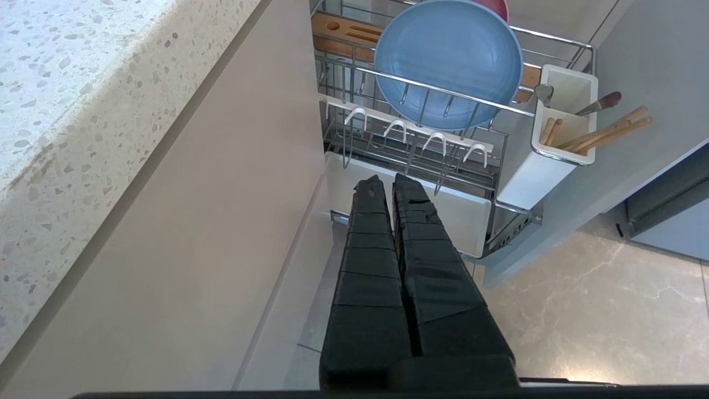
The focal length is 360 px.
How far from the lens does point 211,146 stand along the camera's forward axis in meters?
0.229

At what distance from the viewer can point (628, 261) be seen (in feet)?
3.247

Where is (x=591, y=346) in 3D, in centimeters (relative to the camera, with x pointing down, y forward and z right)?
(35.6, 90.1, 60.3)

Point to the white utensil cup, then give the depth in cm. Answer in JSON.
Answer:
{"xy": [554, 149], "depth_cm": 43.9}

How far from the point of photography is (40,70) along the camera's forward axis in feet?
0.434

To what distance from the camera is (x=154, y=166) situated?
0.184m

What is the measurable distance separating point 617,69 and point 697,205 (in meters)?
0.570

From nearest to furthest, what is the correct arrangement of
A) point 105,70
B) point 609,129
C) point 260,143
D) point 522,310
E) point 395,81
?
point 105,70
point 260,143
point 609,129
point 395,81
point 522,310

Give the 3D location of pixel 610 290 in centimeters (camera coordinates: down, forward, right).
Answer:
(22.8, 95.6, 68.8)

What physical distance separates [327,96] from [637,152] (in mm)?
409

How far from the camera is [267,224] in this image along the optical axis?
1.252ft

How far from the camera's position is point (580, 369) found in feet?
2.891

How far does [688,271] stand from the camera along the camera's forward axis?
38.41 inches

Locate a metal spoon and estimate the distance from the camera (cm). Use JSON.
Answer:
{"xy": [544, 93], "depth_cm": 48.2}

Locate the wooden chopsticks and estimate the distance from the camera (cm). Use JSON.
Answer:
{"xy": [604, 132], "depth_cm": 41.4}

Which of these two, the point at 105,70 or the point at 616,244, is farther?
the point at 616,244

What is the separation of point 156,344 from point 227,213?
0.100 meters

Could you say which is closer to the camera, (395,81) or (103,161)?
(103,161)

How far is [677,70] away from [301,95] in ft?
1.269

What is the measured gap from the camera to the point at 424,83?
19.44 inches
